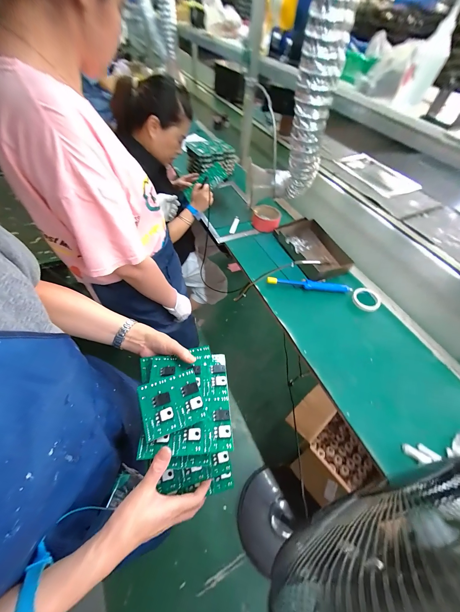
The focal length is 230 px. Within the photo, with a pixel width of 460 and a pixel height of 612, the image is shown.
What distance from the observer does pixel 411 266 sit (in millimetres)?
1085

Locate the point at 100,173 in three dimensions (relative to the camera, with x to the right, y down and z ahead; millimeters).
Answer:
(-219, -226, 384)

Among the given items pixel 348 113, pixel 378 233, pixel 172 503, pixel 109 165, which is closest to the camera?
pixel 172 503

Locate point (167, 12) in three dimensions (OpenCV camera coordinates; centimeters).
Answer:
(-42.9, -201.5, 154.9)

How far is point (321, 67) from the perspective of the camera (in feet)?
2.17

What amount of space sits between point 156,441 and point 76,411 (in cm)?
11.7

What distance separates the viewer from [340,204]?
51.02 inches

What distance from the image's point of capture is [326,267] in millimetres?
898

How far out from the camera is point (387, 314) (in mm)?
802

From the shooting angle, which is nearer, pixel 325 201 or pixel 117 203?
pixel 117 203

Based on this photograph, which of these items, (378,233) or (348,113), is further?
(378,233)

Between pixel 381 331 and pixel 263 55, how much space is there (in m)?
1.32

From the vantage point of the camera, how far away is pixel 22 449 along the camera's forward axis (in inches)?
7.48

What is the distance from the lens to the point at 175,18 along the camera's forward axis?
160.1 cm

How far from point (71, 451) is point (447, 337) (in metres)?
1.21

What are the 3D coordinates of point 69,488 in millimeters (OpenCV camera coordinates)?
(-182, 208, 257)

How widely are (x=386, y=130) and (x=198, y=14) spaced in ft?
5.36

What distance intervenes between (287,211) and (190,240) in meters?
0.54

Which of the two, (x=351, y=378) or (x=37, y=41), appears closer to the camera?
(x=37, y=41)

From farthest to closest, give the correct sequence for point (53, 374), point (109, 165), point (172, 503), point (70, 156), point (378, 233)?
point (378, 233), point (109, 165), point (70, 156), point (172, 503), point (53, 374)

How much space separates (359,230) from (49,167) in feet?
4.49

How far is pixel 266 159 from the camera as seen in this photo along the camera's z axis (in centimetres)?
149.4

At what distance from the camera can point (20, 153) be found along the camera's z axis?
0.34 meters
